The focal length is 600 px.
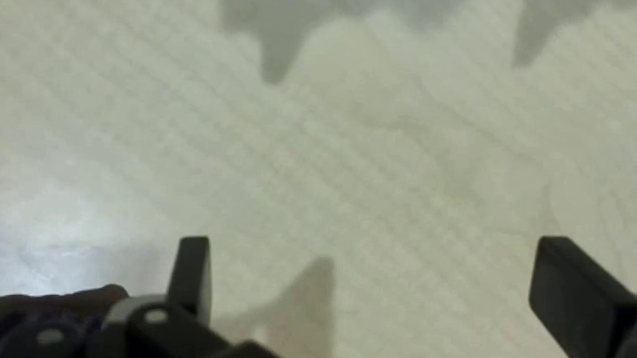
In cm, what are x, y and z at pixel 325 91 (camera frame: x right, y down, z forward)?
(0.2, -3.4, 23.9)

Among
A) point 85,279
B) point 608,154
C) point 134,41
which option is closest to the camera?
point 134,41

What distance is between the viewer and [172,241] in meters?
0.244

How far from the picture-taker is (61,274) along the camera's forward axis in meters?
0.238

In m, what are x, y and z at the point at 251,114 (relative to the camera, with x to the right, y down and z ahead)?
(-0.027, -0.025, 0.236)

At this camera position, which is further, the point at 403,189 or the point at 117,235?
the point at 403,189

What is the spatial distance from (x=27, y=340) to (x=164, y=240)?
0.474 ft

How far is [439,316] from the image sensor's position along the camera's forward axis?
28.1cm

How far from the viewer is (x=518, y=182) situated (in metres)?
0.268

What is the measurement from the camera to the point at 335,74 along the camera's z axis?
0.781 feet

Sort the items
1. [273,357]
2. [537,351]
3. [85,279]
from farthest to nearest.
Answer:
[537,351] > [85,279] > [273,357]

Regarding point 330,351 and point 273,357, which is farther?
point 330,351

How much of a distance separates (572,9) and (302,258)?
14.8cm

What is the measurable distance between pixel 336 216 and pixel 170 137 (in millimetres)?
77

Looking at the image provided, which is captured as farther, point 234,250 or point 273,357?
point 234,250

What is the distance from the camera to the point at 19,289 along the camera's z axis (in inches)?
9.28

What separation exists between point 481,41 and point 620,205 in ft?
0.341

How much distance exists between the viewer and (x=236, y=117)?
0.235m

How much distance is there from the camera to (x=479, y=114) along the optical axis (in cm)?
25.6

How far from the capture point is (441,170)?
0.259 metres

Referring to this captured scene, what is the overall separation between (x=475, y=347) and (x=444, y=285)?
0.127 ft

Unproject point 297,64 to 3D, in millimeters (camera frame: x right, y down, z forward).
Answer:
(-9, -44, 234)

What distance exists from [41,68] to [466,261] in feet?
0.641
